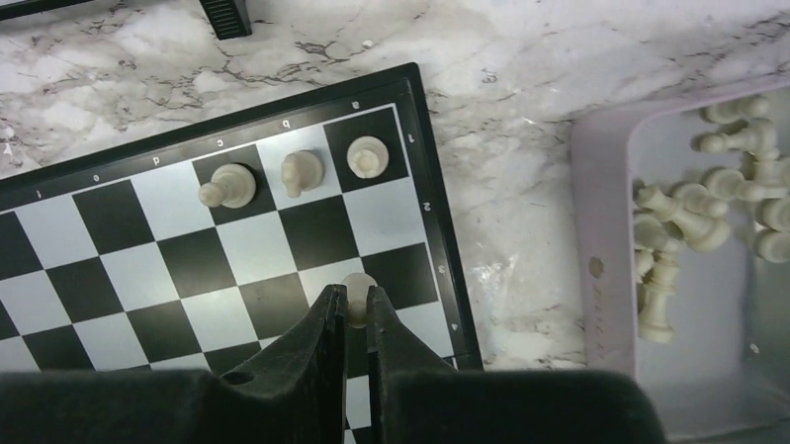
Question: What is the remaining forward travel for the fingers to reach the board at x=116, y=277?
[A] 1.7 in
[B] 2.7 in
[C] 4.3 in
Answer: [A]

Question: does the pale pawn at x=707, y=231 fall within 15 in of gripper tips
[A] No
[B] Yes
Answer: [B]

Question: Which way to the board from the tool tip, left or right?
[A] right
[B] left
Answer: [B]

